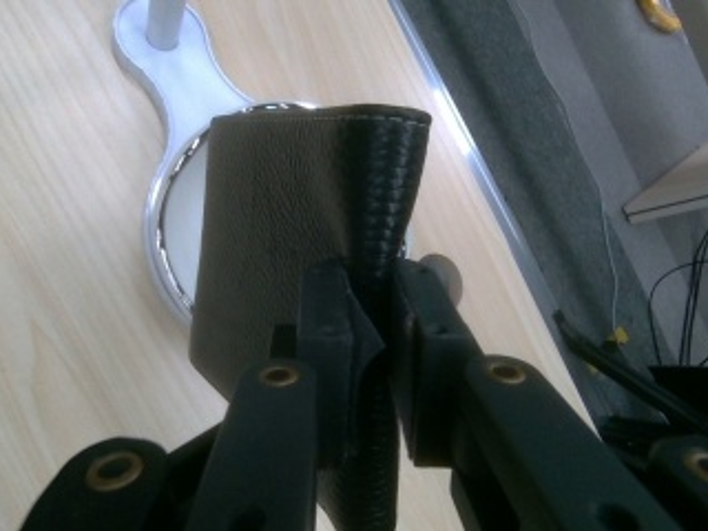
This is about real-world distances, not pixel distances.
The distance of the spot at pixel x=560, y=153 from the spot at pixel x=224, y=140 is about one hundred sixty-one centimetres.
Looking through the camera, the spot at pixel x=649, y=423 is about one hundred forty centimetres away.
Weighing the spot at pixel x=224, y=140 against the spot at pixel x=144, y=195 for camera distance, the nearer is the spot at pixel x=224, y=140.
